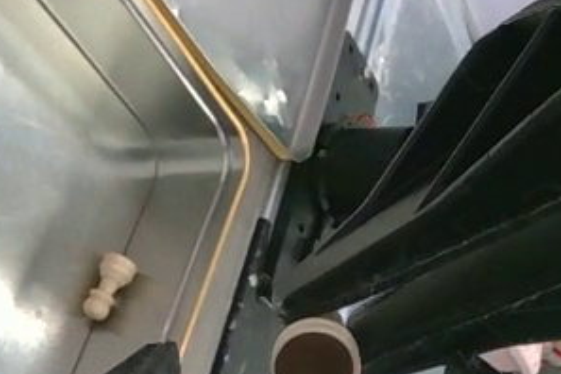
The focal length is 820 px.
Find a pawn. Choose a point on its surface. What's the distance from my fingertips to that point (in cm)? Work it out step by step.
Where the fingertips would meet: at (303, 353), depth ≈ 14.9 cm
Pawn: at (118, 269), depth ≈ 34.8 cm
Ahead = object depth − fingertip depth = 34.8 − 14.9 = 19.9 cm
Right of the fingertips ≈ -8.3 cm
Down from the fingertips ≈ -1.1 cm
Straight-line distance = √(ahead² + right² + down²) = √(19.9² + (-8.3)² + (-1.1)²) = 21.6 cm
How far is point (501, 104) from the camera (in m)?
0.154
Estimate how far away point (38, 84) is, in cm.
32.5
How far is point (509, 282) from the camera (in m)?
0.146
